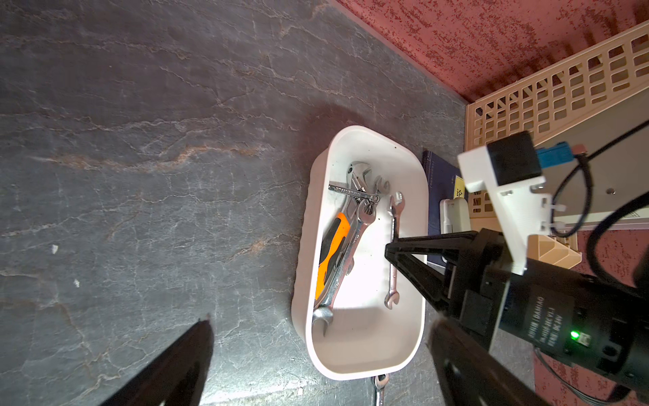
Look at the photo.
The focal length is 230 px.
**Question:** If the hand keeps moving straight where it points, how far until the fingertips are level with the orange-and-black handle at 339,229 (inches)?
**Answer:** 7.4 in forward.

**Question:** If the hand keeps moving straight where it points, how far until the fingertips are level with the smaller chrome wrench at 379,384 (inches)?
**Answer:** 4.3 in forward.

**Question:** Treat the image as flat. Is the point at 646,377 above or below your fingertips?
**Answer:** In the image, the point at 646,377 is below the fingertips.

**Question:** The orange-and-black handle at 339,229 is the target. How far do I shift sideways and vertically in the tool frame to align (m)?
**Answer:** Move the gripper 0.023 m to the right and 0.076 m down.

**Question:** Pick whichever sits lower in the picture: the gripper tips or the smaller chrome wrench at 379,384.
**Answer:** In the picture, the smaller chrome wrench at 379,384 appears lower than the gripper tips.

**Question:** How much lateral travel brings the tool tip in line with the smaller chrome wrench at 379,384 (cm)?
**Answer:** My estimate is 8.0 cm to the right.

